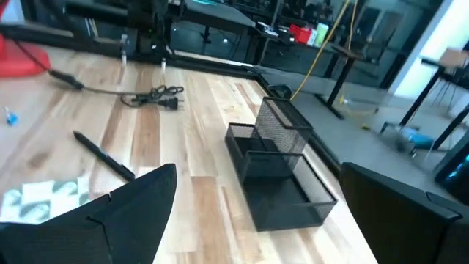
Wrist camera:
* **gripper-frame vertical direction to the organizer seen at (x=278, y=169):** down
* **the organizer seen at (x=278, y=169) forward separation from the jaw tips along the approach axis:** 25.7 centimetres
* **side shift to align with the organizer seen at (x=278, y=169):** right: 5.5 centimetres
